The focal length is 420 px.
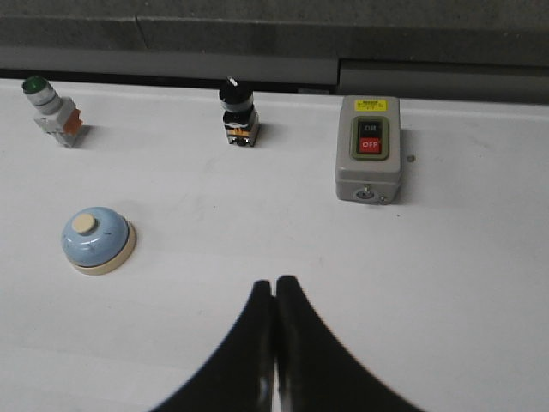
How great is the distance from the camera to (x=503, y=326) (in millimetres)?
337

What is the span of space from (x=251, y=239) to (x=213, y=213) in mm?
51

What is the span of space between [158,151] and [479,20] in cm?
35.8

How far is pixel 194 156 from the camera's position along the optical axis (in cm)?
47.2

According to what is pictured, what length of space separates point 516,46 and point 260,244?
12.37 inches

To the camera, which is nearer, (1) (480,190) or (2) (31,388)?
(2) (31,388)

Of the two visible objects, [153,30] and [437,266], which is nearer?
[437,266]

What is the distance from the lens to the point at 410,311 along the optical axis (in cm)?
35.0

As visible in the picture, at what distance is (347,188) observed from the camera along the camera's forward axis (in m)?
0.40

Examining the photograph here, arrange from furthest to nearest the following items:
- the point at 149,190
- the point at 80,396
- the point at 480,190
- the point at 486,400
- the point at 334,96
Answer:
the point at 334,96
the point at 149,190
the point at 480,190
the point at 80,396
the point at 486,400

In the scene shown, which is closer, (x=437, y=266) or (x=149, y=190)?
(x=437, y=266)

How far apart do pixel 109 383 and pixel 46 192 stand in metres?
0.22

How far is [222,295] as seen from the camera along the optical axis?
1.222 ft

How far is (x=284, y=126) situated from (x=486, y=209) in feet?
0.74

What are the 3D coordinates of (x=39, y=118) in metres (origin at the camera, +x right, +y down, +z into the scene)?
(-0.248, -0.083, 0.456)

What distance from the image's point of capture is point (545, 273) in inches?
14.18

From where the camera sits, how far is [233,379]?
2.68 inches

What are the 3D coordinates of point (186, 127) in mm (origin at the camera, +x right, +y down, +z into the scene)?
(-101, -81, 499)

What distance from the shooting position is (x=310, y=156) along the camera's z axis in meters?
0.46

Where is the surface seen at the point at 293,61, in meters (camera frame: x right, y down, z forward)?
(0.025, -0.156, 0.490)

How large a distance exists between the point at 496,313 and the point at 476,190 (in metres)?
0.12

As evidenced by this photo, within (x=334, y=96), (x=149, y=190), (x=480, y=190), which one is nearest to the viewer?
(x=480, y=190)

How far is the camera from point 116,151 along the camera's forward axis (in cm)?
48.5
